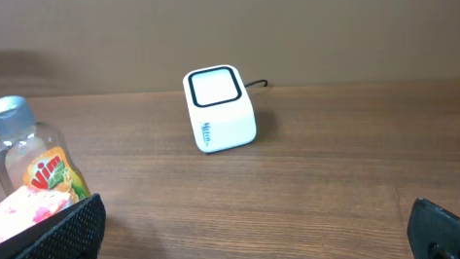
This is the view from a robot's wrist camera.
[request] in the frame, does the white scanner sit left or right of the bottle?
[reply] right
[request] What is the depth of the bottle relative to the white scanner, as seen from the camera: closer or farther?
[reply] closer
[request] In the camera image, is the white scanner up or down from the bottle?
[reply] up
